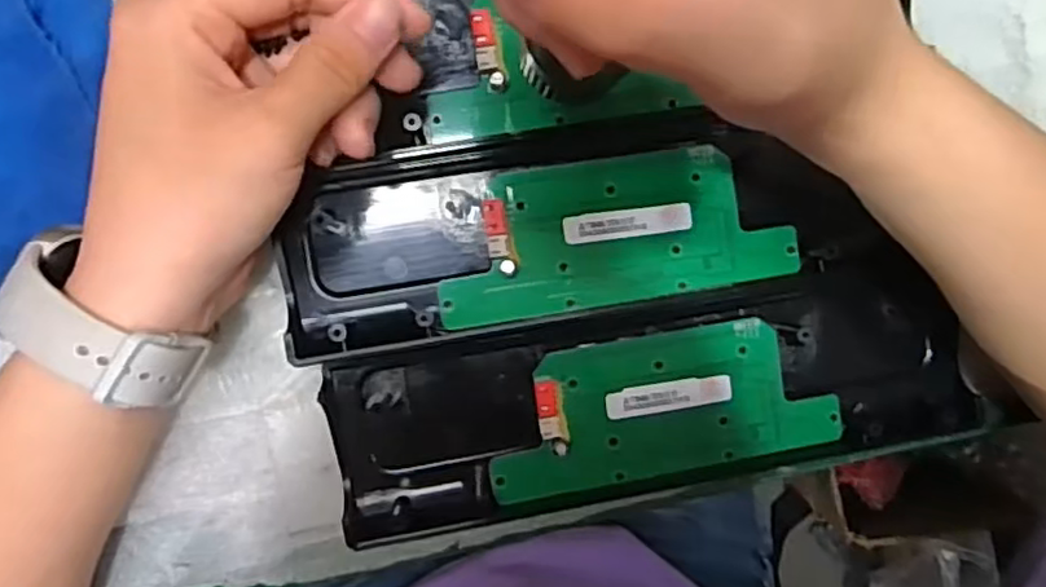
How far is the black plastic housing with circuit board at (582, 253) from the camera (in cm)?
29.3
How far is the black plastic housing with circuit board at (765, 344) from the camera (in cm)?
30.0
